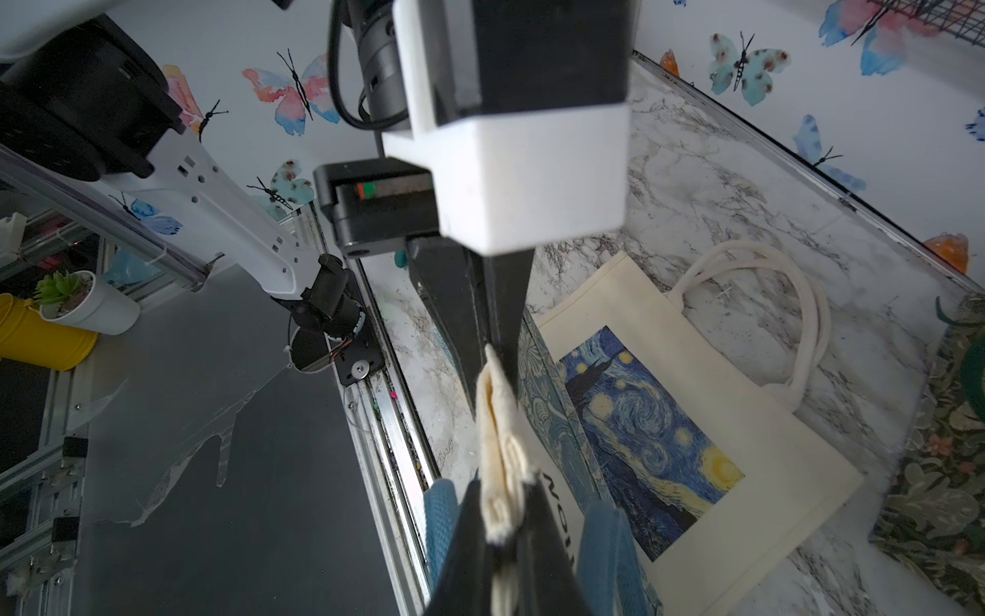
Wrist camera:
(1) does the gripper need to shift right to line up with the Starry Night tote at (693, 426)
Solution: Yes
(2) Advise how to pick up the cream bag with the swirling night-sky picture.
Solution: Grip it by its fabric handles and lift gently.
(3) Say the move that gets the fingers lined up with the bag at (497, 417). Give it in cm. Count right and up as positive.
Solution: [0.0, 1.6]
(4) Along the line the hand is pointing, how far ahead of the fingertips does the bag at (497, 417) lie? Give it in cm.
Solution: 1.4
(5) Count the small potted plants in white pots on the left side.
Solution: There is one small potted plant in a white pot.
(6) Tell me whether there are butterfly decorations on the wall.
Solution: Yes, there are several.
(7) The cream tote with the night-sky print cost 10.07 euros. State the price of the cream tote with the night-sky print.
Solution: 10.07 euros
